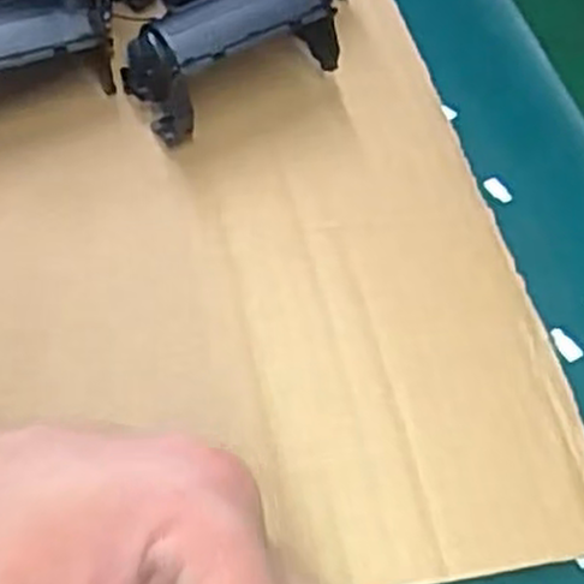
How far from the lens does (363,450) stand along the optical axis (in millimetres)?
272

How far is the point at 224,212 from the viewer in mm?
317

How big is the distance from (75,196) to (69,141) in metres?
0.027

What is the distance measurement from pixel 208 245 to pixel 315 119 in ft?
0.233

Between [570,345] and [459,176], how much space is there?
0.068 meters

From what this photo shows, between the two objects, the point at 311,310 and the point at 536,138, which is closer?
the point at 311,310

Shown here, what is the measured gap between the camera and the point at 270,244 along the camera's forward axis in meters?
0.308

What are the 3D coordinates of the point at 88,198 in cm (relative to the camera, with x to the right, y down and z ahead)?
(-7.1, -3.3, 31.6)

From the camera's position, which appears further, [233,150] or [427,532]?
[233,150]

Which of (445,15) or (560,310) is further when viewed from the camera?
(445,15)

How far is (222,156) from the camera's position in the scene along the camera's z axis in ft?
1.089

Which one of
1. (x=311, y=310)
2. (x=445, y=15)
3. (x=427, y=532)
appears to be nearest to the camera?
(x=427, y=532)

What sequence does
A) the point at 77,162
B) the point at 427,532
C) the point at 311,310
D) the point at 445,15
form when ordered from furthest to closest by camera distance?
the point at 445,15 > the point at 77,162 > the point at 311,310 > the point at 427,532

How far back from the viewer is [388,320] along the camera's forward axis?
0.960 ft

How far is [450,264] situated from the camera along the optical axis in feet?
1.004

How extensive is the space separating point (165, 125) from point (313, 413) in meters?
0.118

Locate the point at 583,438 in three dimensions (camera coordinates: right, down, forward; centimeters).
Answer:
(8.3, 4.1, 28.1)

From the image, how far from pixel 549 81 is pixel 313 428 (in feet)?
0.572

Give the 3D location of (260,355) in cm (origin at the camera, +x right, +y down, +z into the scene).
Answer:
(-1.0, 1.9, 28.6)

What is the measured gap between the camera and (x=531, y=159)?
342 millimetres

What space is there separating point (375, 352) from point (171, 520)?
14.2 centimetres

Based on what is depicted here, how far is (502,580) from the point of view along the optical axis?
0.264 metres

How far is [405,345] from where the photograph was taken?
289 millimetres
